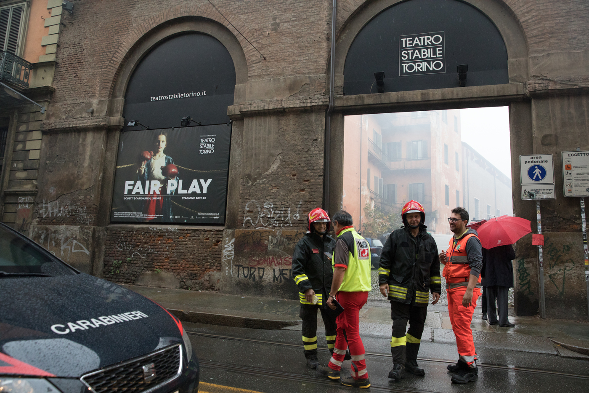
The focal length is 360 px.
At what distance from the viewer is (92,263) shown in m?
11.0

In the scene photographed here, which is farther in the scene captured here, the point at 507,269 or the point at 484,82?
the point at 484,82

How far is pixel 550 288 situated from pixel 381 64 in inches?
256

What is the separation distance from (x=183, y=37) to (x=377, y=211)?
2108cm

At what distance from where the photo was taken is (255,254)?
9.30 metres

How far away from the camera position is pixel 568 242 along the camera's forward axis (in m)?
7.57

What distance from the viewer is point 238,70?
10.6 meters

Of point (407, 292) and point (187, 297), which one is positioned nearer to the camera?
point (407, 292)

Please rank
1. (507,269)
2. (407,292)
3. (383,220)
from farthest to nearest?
1. (383,220)
2. (507,269)
3. (407,292)

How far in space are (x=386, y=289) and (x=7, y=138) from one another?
14.2m

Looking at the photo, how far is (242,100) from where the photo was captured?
33.9 ft

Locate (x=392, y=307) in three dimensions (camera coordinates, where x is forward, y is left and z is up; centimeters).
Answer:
(412, -111, -125)

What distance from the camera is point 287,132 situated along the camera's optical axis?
9641mm

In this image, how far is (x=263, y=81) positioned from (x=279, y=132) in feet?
5.17

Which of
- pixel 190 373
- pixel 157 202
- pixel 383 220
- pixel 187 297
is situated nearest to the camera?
pixel 190 373

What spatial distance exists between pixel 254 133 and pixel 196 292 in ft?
14.8

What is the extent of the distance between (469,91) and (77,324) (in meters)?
9.16

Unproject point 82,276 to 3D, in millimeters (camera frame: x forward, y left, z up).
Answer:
(2877, 1672, -634)

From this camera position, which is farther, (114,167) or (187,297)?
(114,167)

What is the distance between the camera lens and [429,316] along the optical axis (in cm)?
716

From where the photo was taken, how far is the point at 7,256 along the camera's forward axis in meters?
2.77

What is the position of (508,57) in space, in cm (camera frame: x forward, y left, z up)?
(874, -512, 333)

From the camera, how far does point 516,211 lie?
8.12 m
